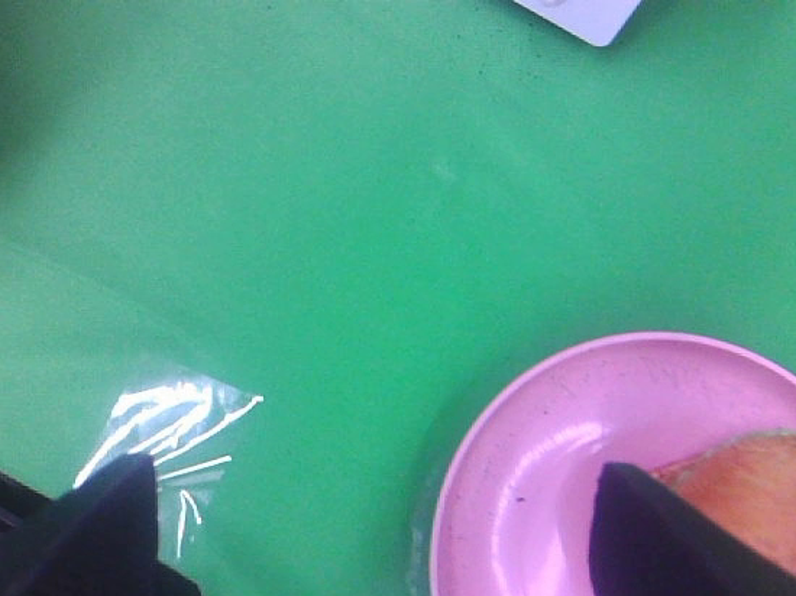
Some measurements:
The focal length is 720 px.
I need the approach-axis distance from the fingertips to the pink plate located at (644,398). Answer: 20.6 cm
